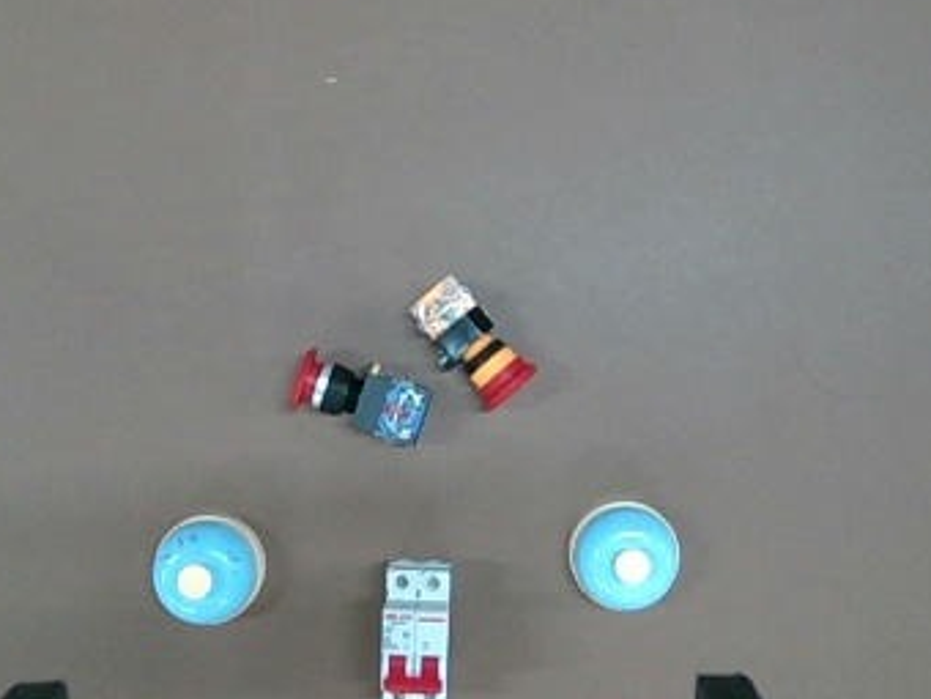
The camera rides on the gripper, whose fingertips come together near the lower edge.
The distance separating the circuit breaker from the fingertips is 437mm.
